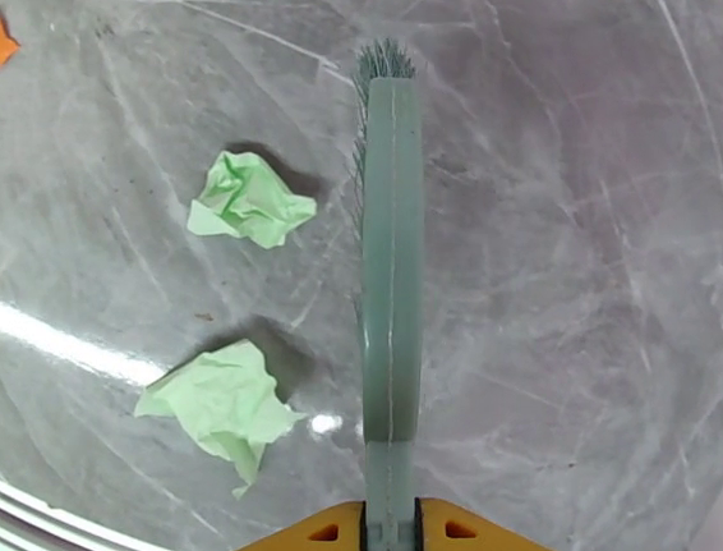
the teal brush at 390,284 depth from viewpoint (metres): 0.081
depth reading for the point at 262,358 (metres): 0.265
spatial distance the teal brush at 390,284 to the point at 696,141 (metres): 0.284
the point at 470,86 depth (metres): 0.249
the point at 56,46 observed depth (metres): 0.220
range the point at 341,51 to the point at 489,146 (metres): 0.086
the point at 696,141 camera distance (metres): 0.270
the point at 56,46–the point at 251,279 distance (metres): 0.159
